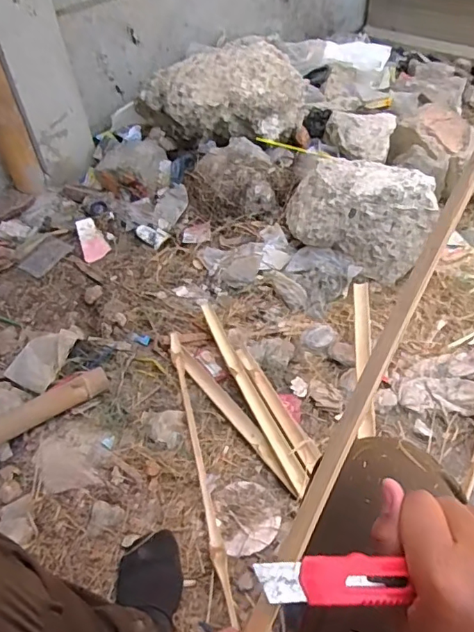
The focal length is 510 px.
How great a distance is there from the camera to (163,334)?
1.103 m

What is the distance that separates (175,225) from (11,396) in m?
0.609

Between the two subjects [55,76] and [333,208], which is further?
[55,76]

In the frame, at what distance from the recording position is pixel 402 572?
26.5 centimetres

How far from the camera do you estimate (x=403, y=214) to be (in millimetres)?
1071

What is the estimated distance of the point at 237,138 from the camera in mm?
1385

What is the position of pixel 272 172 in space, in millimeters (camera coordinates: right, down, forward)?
(95, -380, 1339)

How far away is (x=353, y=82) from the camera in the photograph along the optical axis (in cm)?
161.9

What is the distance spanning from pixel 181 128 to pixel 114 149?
227 mm

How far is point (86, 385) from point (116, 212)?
58.7 cm

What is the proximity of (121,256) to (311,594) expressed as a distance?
1.121 meters

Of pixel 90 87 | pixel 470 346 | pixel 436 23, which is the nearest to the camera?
pixel 470 346

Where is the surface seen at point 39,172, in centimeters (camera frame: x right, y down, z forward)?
(-55.6, -40.3, 142.2)

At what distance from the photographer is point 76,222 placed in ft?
4.434

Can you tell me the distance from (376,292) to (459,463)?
42.7 centimetres

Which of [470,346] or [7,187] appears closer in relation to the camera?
[470,346]

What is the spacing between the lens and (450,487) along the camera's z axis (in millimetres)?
402

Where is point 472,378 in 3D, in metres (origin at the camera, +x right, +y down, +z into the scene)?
(0.465, 0.123, 0.997)

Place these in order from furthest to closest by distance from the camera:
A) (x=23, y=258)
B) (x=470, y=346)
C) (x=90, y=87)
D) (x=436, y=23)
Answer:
(x=436, y=23), (x=90, y=87), (x=23, y=258), (x=470, y=346)

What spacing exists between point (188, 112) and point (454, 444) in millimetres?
1024

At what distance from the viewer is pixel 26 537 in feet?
2.700

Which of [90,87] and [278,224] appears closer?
[278,224]

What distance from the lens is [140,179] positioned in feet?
4.625
